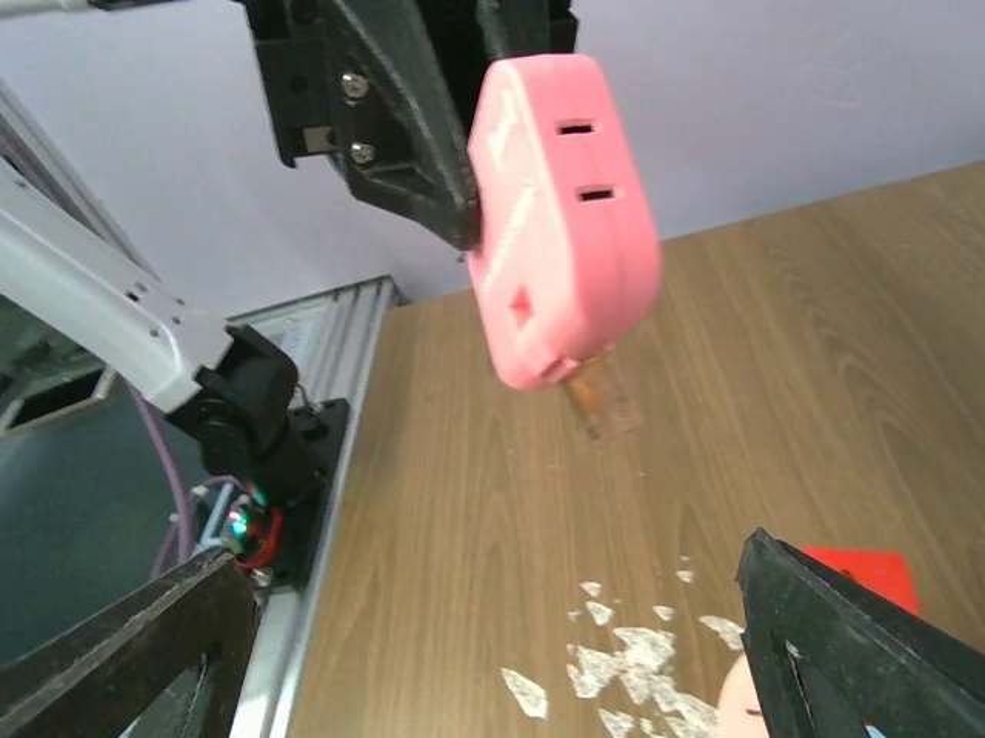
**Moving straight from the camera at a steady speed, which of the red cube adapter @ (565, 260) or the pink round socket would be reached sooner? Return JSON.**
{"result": "the red cube adapter"}

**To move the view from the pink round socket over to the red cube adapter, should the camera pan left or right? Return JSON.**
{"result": "left"}

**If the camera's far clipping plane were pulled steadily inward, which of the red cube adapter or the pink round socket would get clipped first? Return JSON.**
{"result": "the pink round socket"}

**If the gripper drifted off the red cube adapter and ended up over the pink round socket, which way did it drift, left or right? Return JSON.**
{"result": "right"}

